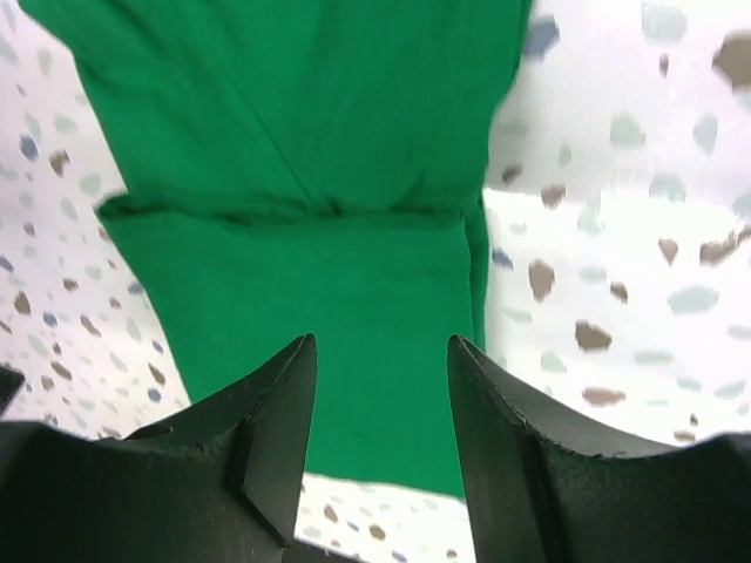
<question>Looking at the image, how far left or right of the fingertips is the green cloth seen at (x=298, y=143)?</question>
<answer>Left 3.8 centimeters</answer>
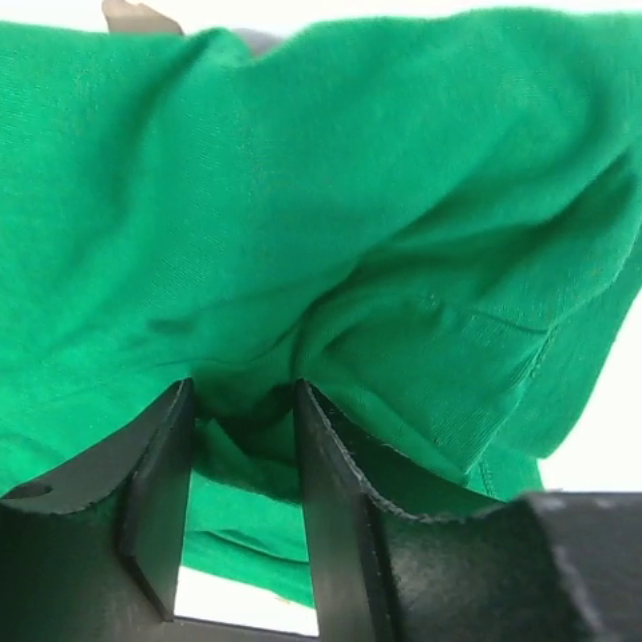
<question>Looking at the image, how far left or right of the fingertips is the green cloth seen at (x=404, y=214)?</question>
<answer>Right 3.4 centimeters</answer>
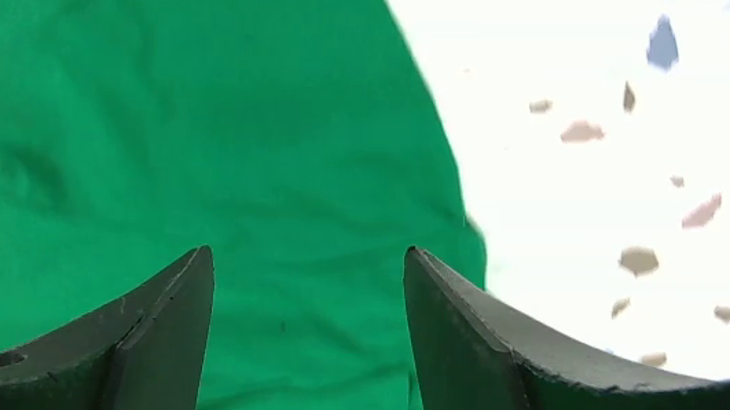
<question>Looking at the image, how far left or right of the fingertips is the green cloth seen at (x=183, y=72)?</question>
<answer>Left 5.1 centimeters</answer>
